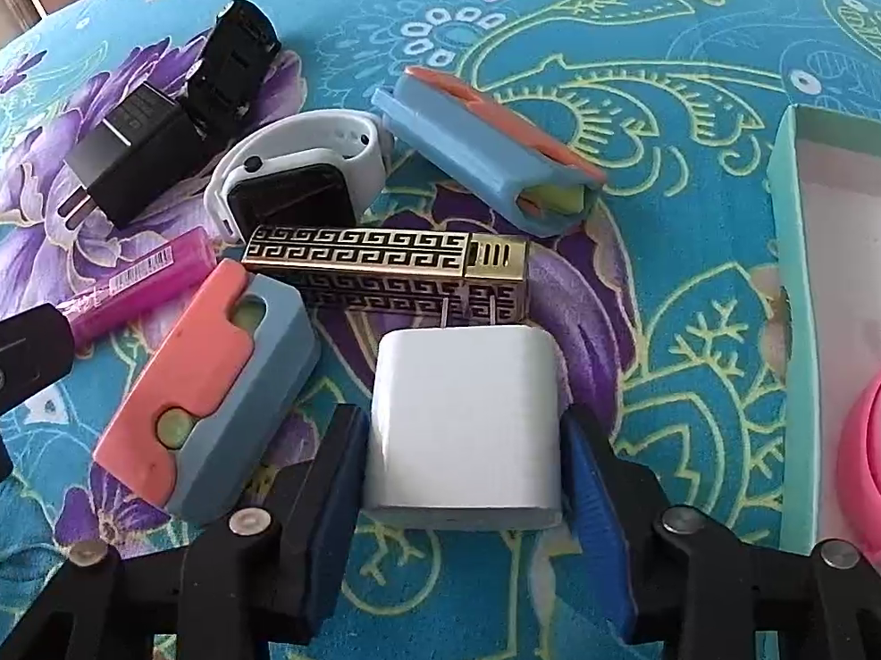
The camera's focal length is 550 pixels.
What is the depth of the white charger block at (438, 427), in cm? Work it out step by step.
Real span ≈ 3.9 cm
Edge pixels: (372, 427), (557, 427)
Span in pixels = 557 - 372 = 185 px
Distance = focal length * real span / span in pixels = 550 * 3.9 / 185 = 11.6 cm
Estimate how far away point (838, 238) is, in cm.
14.5
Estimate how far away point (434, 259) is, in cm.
14.2
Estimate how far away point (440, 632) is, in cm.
10.4
